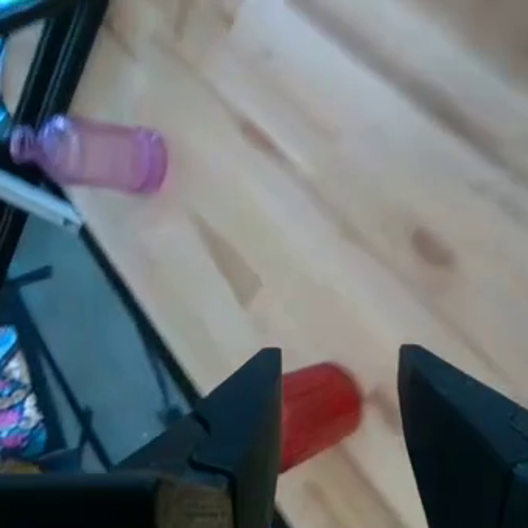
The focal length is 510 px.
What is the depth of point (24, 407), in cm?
205.4
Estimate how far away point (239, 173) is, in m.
0.438
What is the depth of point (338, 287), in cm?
38.4
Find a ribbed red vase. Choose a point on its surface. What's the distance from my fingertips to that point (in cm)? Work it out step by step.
Where the fingertips would meet: at (342, 366), depth ≈ 10.9 cm
Ribbed red vase: at (323, 405), depth ≈ 34.3 cm
Ahead = object depth − fingertip depth = 34.3 − 10.9 = 23.4 cm
Right of the fingertips ≈ 0.9 cm
Down from the fingertips ≈ 6.7 cm
Distance = √(ahead² + right² + down²) = √(23.4² + 0.9² + 6.7²) = 24.4 cm
